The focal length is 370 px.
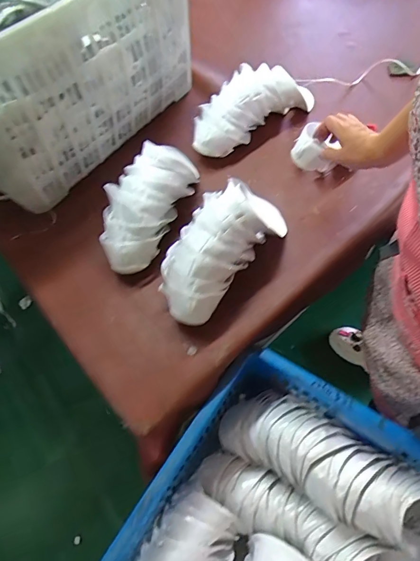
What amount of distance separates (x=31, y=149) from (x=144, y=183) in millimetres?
233

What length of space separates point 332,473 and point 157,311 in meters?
0.403

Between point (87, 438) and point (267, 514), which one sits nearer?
point (267, 514)

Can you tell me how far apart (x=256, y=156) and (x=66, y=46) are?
0.440 m

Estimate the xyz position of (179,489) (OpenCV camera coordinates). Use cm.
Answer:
(-5.6, 38.4, 68.4)

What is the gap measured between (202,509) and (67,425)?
0.905 m

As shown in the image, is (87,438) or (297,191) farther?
(87,438)

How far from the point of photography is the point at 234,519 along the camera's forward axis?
66.2 centimetres

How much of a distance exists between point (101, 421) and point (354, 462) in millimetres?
1058

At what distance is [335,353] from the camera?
1.344 metres

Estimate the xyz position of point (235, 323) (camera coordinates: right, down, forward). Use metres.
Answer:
(0.045, 0.075, 0.647)

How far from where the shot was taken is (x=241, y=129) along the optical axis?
33.51 inches

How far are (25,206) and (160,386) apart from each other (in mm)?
518

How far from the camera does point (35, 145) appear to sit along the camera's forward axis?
2.335ft

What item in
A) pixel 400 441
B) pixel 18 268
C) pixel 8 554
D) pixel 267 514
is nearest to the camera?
pixel 400 441

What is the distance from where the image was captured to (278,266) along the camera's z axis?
0.692 meters

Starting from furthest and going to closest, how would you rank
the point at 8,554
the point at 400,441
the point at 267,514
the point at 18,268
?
the point at 8,554
the point at 18,268
the point at 267,514
the point at 400,441

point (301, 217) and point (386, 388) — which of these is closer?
point (386, 388)

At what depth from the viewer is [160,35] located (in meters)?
0.834

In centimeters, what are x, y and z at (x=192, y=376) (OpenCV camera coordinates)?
(-2.9, 15.8, 61.3)

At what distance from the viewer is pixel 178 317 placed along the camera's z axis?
0.625m

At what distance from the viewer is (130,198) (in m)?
0.694

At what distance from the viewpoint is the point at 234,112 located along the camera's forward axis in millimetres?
812
